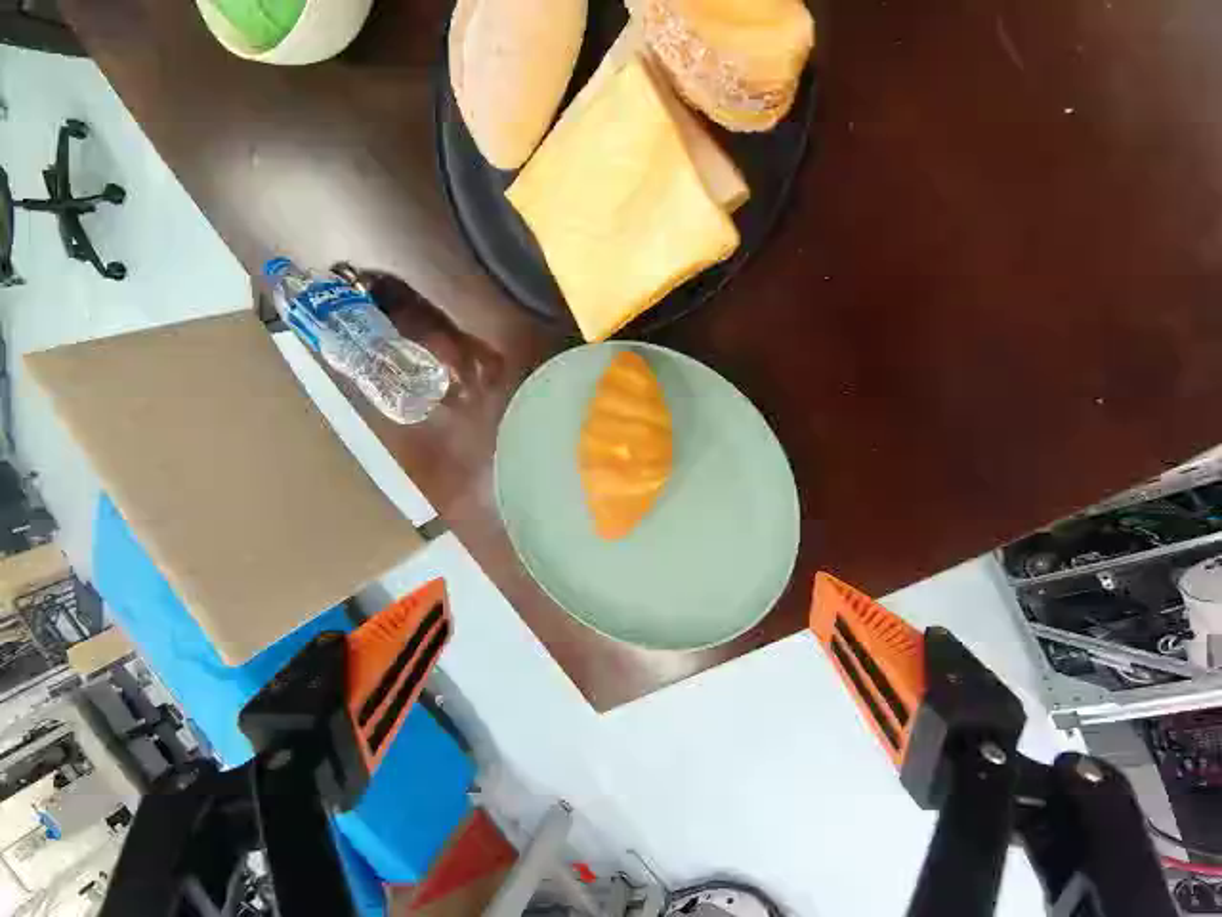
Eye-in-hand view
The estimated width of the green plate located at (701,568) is 259 millimeters.
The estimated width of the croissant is 65 millimeters.
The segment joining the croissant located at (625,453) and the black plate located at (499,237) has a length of 189 millimeters.
